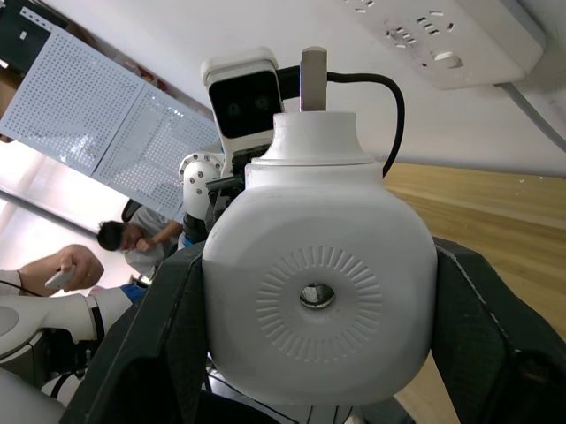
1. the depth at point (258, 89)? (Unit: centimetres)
21.0 cm.
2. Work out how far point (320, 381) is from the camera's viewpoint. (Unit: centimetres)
8.4 cm.
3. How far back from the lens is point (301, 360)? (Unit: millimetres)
84 mm.
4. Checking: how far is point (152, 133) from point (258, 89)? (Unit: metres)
1.326 m.
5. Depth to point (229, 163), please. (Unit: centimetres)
24.2 cm.
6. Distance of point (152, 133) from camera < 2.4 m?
Yes.
